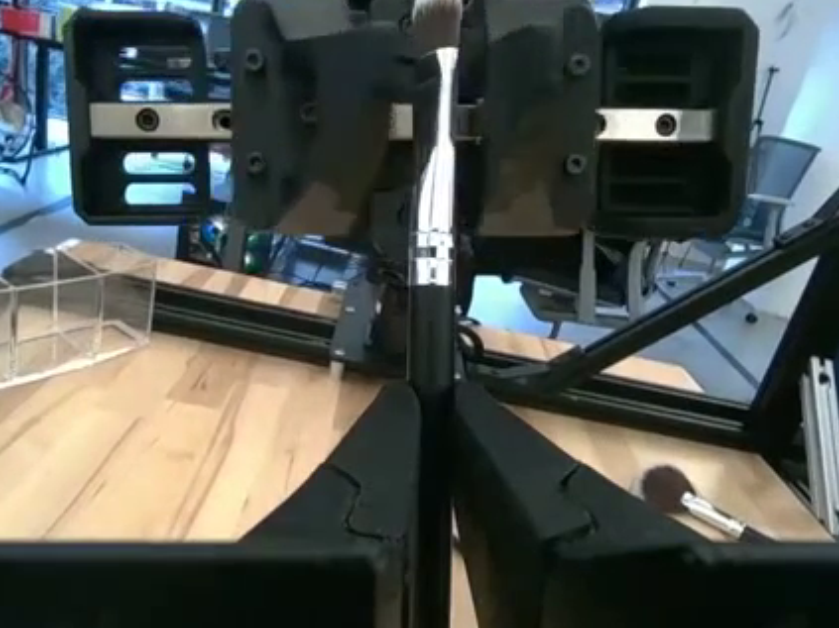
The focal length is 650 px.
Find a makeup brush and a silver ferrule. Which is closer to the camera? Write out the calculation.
Makeup brush: at (665, 488), depth ≈ 50.0 cm
Silver ferrule: at (437, 185), depth ≈ 10.2 cm
Comparison: 10.2 < 50.0
Closer: silver ferrule
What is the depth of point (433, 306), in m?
0.101
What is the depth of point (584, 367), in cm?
59.1
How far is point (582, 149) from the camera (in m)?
0.163
